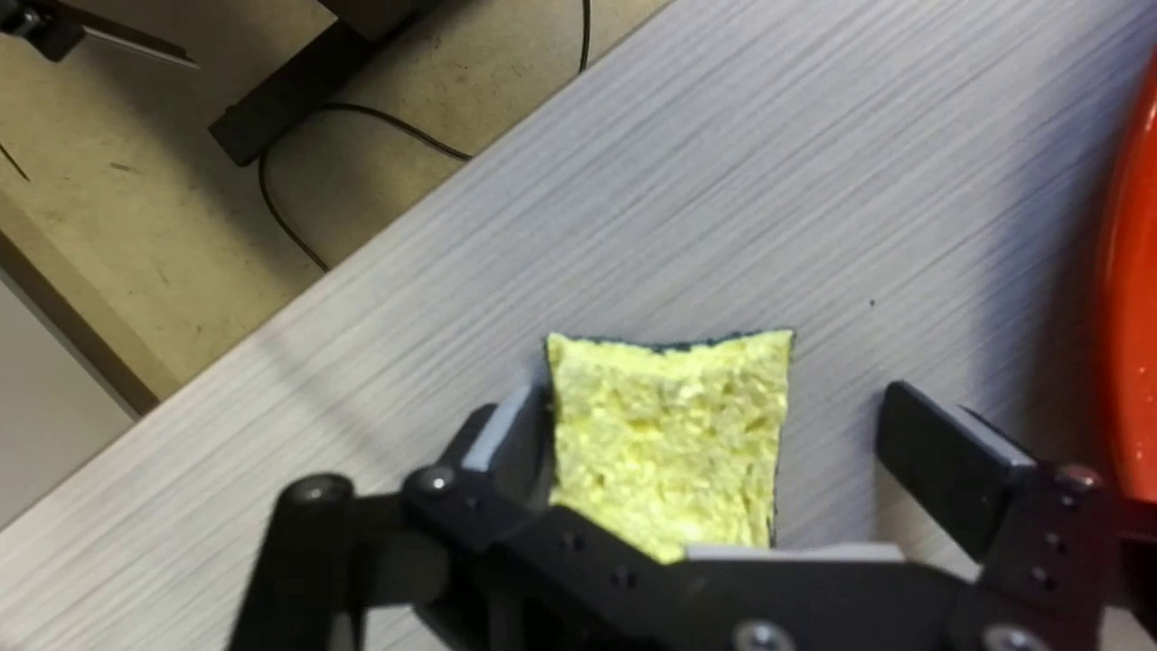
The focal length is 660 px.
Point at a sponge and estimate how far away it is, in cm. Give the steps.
Location: (669, 434)
Edges: (554, 448), (779, 445)
Size in pixels = √((779 - 554)² + (448 - 445)²) = 225 px
Actual size ≈ 5.0 cm
Depth = focal length × actual size / size in pixels = 660 × 5.0 / 225 = 14.7 cm
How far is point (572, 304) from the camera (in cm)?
14.9
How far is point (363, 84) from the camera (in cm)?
106.3
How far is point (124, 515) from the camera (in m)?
0.158
